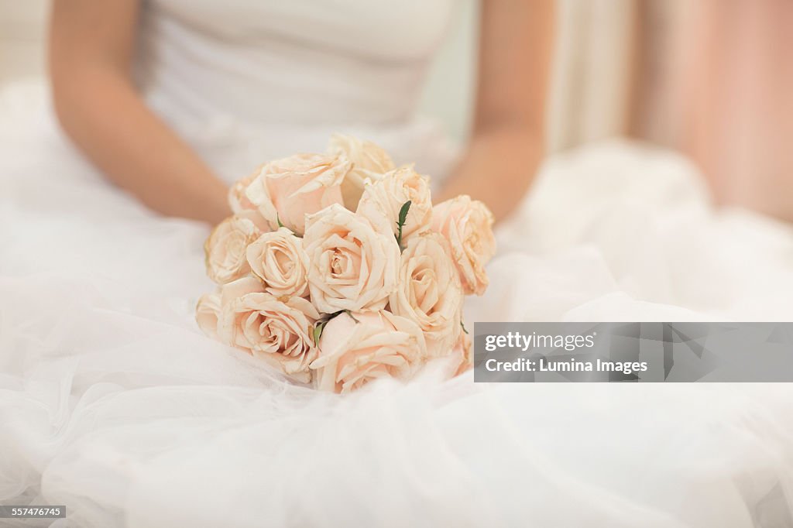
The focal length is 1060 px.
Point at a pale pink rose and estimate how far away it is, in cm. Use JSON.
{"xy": [430, 292], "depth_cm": 77.7}
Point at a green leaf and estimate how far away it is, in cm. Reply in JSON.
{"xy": [402, 221], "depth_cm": 77.9}
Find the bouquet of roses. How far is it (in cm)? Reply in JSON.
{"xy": [345, 269], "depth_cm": 75.2}
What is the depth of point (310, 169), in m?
0.785
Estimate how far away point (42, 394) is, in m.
0.787
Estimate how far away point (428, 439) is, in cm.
70.9
